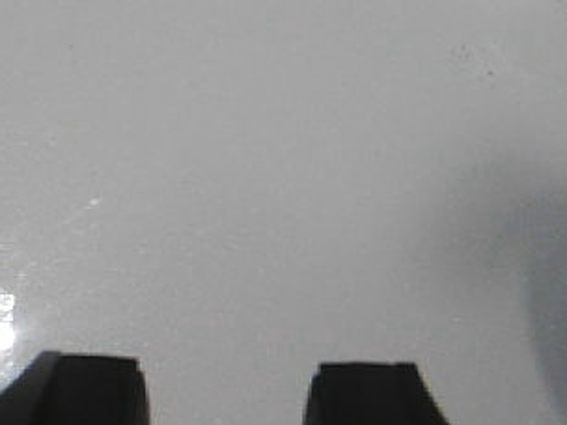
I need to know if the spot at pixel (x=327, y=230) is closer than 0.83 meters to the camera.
Yep

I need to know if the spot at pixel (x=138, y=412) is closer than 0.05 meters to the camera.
Nope

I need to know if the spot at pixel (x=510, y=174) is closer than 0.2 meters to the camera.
Nope

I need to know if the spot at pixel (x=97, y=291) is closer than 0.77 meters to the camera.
Yep

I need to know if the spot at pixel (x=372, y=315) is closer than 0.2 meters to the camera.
Nope

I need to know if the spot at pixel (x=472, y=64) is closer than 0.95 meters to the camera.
Yep

